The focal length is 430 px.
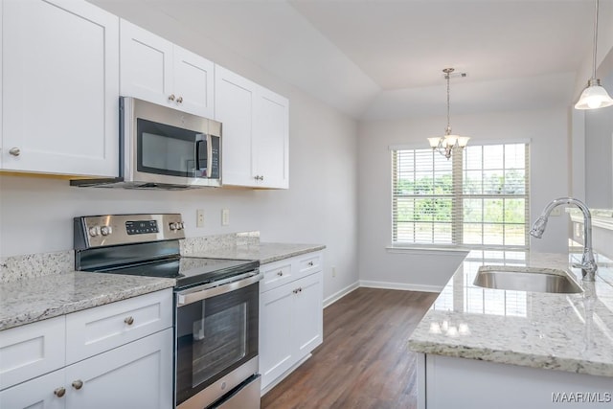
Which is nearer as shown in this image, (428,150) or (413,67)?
(413,67)

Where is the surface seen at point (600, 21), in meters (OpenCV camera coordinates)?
(2.15, -1.34, 3.13)

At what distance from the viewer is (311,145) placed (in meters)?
4.57

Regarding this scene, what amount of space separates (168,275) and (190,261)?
1.56ft

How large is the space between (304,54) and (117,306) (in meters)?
2.85

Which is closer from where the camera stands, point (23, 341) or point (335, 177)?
point (23, 341)

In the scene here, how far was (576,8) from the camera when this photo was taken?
3.05 m

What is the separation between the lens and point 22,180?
183cm

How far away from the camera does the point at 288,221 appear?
13.5ft

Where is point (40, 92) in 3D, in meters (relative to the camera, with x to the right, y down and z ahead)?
(-0.98, -0.41, 1.58)

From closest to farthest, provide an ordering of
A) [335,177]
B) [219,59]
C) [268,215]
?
[219,59] → [268,215] → [335,177]

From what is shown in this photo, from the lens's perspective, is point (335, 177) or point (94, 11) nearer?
point (94, 11)

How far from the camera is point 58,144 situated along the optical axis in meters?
1.64

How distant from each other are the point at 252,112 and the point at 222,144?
0.43 meters

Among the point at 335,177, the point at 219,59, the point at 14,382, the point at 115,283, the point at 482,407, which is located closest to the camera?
the point at 482,407

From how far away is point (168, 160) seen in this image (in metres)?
2.12

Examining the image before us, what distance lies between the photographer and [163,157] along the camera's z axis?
2.09 metres

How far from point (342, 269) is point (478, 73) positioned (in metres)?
2.77

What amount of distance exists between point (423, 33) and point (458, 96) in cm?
189

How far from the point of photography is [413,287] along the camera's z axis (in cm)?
580

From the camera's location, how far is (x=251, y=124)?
2885 mm

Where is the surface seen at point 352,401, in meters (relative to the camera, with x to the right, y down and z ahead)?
(0.28, 1.20, 2.60)

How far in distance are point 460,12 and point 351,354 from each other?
2717 mm
